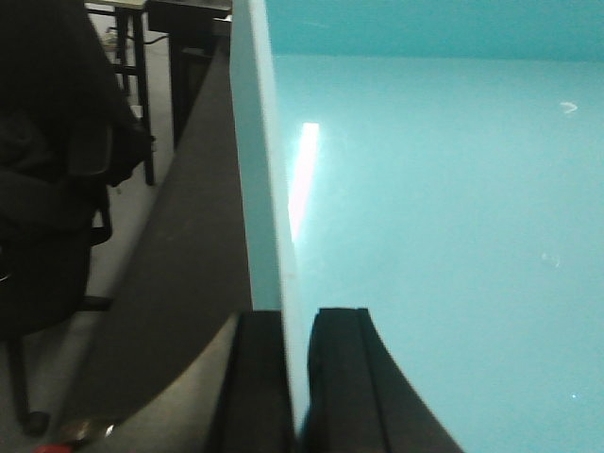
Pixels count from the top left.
measured distance the blue bin at (x=425, y=236) to the point at (x=164, y=223): 44.4 cm
distance from camera to the blue bin at (x=425, y=236): 21.3 cm
distance from camera to the point at (x=420, y=255): 20.7 cm
the point at (x=164, y=223) vs the point at (x=438, y=319) closest: the point at (x=438, y=319)
the point at (x=398, y=227) camera depth: 21.1 cm
the point at (x=528, y=271) depth: 22.2 cm
viewer distance to the point at (x=383, y=142): 22.8 cm
camera range to the point at (x=533, y=356): 19.8 cm
